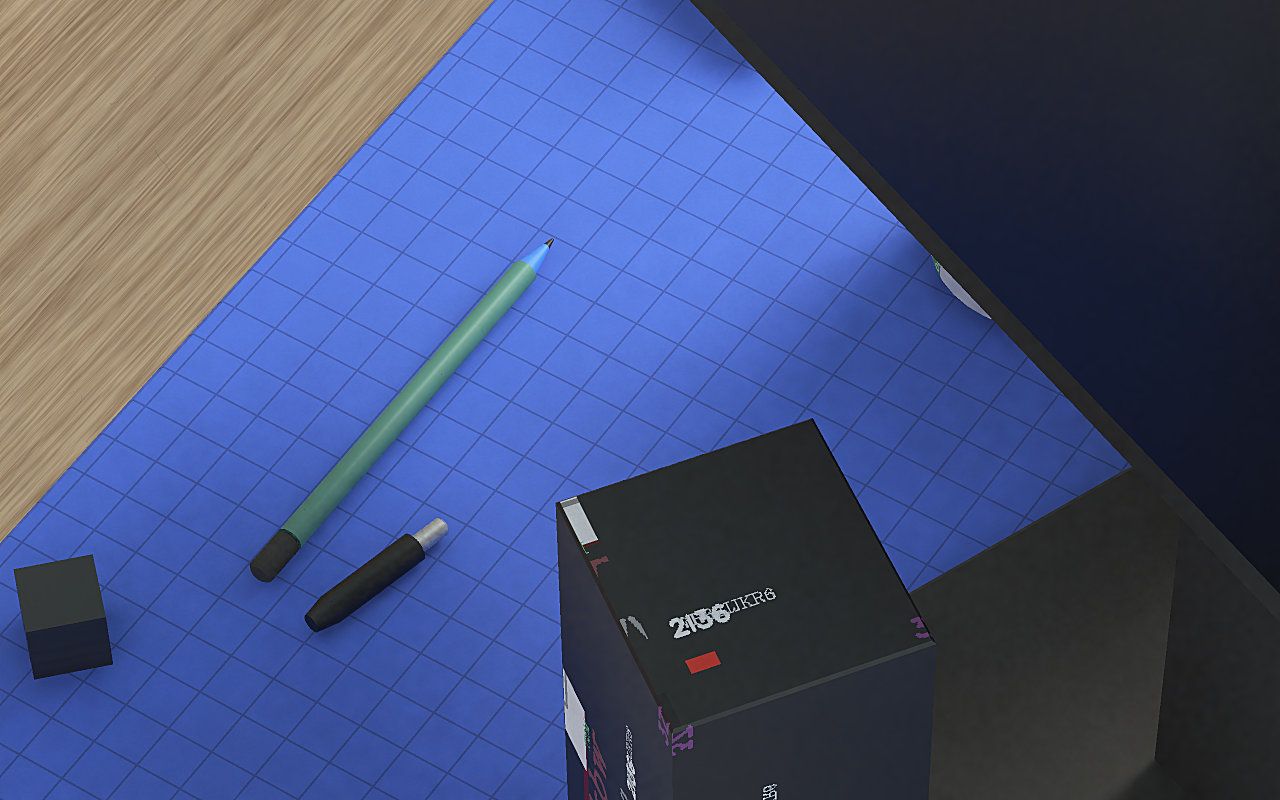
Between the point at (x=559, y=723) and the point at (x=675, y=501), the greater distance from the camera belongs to the point at (x=559, y=723).
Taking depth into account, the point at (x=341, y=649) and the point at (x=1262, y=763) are 0.26 metres apart.
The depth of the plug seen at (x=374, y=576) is 1.46 metres.
